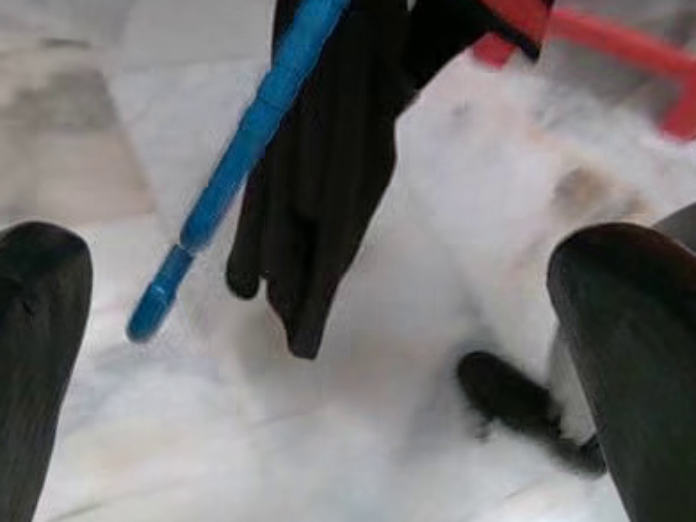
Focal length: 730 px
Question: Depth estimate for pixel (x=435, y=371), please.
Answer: approximately 836 millimetres

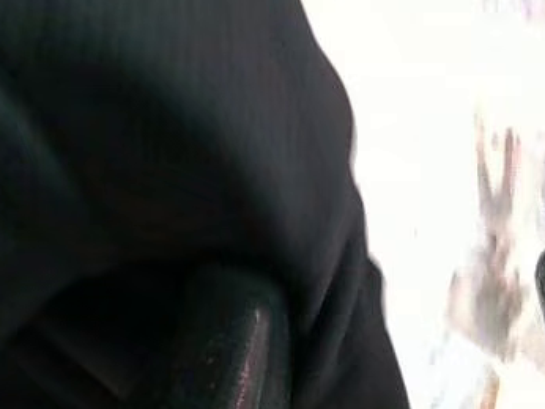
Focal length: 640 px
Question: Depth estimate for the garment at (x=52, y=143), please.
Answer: approximately 73 millimetres

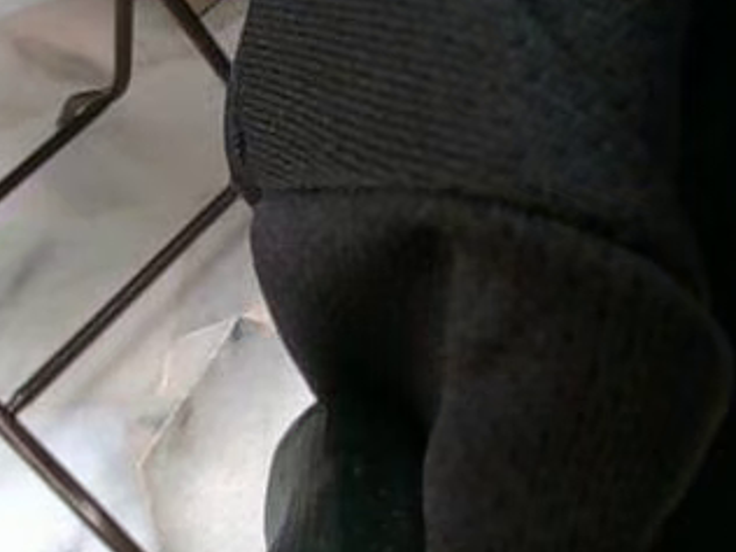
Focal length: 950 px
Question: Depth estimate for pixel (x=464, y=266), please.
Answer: approximately 59 millimetres

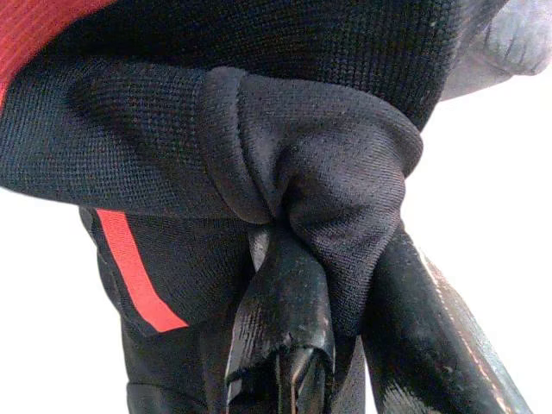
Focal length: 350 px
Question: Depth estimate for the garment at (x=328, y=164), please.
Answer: approximately 60 millimetres

